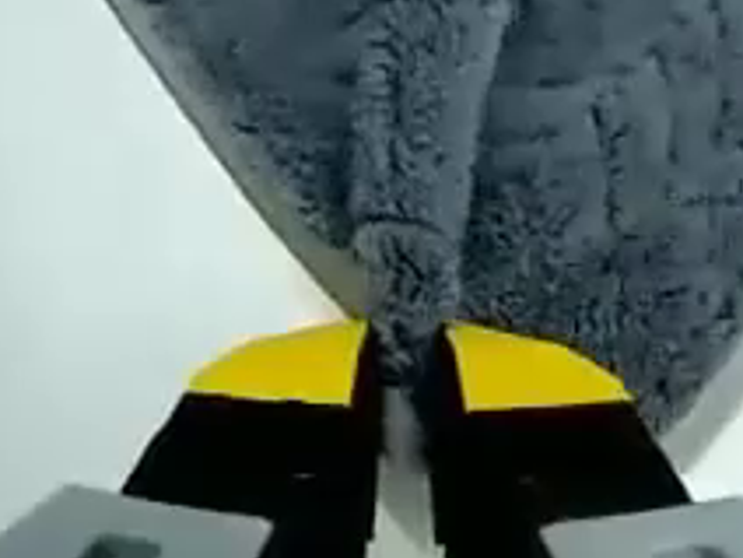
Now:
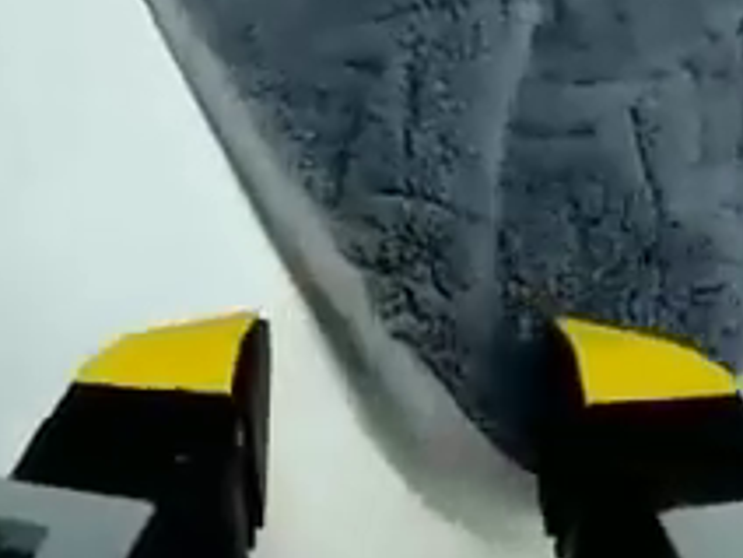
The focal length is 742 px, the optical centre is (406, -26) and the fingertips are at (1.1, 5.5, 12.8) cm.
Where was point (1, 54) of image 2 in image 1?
out of view
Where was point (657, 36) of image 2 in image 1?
[624, 25]
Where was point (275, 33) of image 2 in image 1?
[257, 51]
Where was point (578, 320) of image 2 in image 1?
[490, 329]
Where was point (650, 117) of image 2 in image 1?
[612, 116]
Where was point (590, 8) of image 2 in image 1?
out of view
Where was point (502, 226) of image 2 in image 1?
[469, 243]
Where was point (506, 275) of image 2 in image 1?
[468, 296]
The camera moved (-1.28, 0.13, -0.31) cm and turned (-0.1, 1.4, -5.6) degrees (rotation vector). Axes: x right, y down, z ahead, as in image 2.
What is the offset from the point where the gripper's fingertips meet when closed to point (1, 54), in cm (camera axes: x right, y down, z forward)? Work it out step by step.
In image 1: out of view, so can't triangulate
Estimated depth ≈ 16.7 cm
Right of the camera ≈ -10.2 cm
Down from the camera ≈ 2.0 cm
From the fingertips = (right, down, depth) - fingertips = (-10.2, 2.0, 16.7) - (1.1, 5.5, 12.8) = (-11.3, -3.5, 3.9) cm
Would the fingertips close on that exact spot? no
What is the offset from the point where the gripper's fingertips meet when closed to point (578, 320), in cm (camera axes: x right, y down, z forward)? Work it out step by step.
In image 1: (490, 329)
Lens distortion: too large to triangulate
Estimated depth ≈ 12.7 cm
Right of the camera ≈ 3.3 cm
Down from the camera ≈ 6.6 cm
From the fingertips = (right, down, depth) - fingertips = (3.3, 6.6, 12.7) - (1.1, 5.5, 12.8) = (2.2, 1.1, -0.1) cm
Would the fingertips close on that exact spot? maybe
